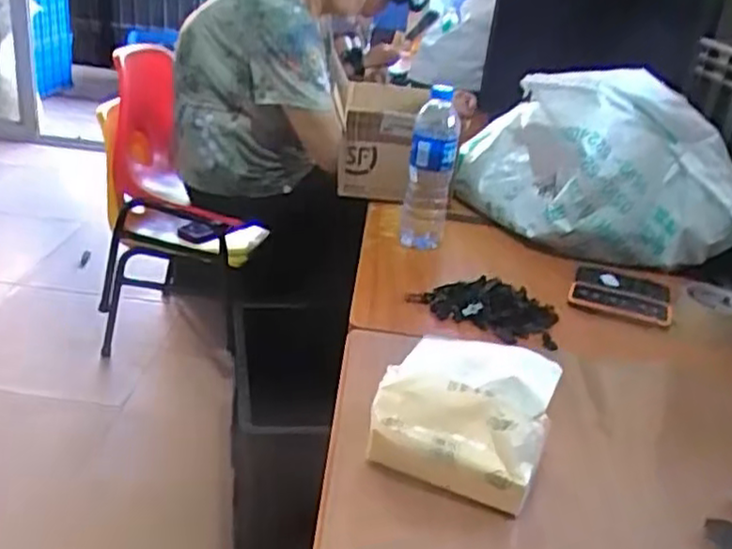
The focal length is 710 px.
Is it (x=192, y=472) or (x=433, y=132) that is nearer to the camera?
(x=433, y=132)

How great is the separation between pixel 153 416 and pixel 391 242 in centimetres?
88.6

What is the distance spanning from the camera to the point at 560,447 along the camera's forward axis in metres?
0.67

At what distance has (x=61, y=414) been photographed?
5.528 ft

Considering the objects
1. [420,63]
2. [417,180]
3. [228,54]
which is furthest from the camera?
[420,63]

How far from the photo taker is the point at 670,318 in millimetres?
964

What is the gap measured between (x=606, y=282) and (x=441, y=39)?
6.026 feet

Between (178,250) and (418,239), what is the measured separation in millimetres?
844

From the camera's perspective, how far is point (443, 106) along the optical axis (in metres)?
1.06

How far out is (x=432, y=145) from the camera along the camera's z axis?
1.05 meters

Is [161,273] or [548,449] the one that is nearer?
[548,449]

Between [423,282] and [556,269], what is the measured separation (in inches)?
10.80

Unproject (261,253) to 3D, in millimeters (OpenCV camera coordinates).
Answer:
(-263, -53, 1794)

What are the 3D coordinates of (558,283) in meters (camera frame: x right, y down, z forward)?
(0.297, 0.014, 1.107)

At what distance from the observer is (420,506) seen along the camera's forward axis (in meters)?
0.57

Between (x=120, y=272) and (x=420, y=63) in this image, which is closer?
(x=120, y=272)

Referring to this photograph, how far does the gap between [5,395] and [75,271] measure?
0.66 m

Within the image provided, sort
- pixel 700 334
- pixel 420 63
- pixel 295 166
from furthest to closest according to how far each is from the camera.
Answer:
pixel 420 63
pixel 295 166
pixel 700 334

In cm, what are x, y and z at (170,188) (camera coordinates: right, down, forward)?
(-46.7, -20.5, 169.4)

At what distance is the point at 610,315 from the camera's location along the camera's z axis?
98.0cm

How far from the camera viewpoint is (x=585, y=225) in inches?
44.40

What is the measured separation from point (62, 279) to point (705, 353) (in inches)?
76.58

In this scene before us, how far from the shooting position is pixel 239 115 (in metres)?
1.56
